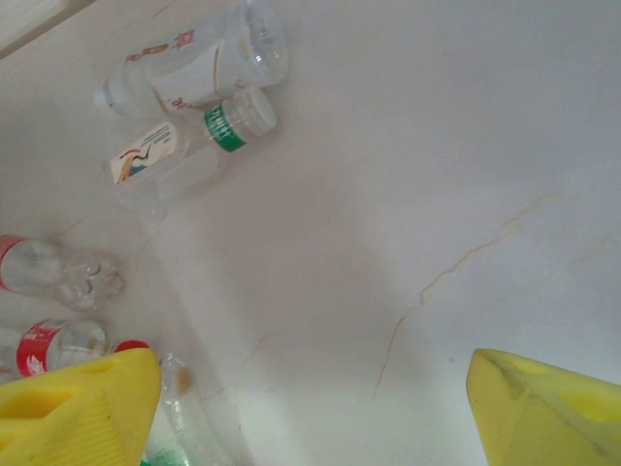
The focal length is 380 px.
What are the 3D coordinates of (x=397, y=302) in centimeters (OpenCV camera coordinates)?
(6.6, 5.1, 28.3)

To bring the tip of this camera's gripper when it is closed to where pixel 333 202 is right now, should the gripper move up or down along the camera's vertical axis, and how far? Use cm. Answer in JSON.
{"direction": "up", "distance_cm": 5.9}

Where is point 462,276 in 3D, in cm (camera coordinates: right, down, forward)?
(10.8, 3.0, 26.6)

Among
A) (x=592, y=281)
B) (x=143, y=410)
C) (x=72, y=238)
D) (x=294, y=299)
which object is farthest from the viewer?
(x=72, y=238)

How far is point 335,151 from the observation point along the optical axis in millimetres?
318

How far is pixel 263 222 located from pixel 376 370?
0.15 metres

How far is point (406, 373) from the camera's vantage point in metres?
0.27

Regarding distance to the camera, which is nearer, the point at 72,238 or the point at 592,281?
the point at 592,281

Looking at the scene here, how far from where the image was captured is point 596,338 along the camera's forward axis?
0.23 meters

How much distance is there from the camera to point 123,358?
83 millimetres

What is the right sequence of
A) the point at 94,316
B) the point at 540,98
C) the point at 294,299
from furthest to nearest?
the point at 94,316, the point at 294,299, the point at 540,98

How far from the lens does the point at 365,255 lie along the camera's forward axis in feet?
0.97

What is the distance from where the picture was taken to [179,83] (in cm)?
32.7

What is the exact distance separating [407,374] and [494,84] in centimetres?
21.8

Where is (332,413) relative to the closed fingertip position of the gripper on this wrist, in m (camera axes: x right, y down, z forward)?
(0.017, 0.105, 0.198)

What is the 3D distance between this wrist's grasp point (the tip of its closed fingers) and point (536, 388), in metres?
0.05

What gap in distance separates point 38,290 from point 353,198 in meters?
0.35

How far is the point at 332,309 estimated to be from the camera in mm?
302

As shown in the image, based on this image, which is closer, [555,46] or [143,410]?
[143,410]

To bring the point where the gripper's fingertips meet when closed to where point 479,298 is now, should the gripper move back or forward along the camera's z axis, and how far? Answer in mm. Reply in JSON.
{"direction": "forward", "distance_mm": 166}

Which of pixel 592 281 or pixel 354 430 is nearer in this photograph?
pixel 592 281

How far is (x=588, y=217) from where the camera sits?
240mm

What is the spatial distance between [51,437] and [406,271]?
9.89 inches

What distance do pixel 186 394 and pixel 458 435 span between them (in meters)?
0.23

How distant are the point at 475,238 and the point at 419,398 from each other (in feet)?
0.39

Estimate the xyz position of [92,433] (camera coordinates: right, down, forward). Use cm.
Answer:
(-3.9, 3.6, 6.8)

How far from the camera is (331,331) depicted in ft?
0.98
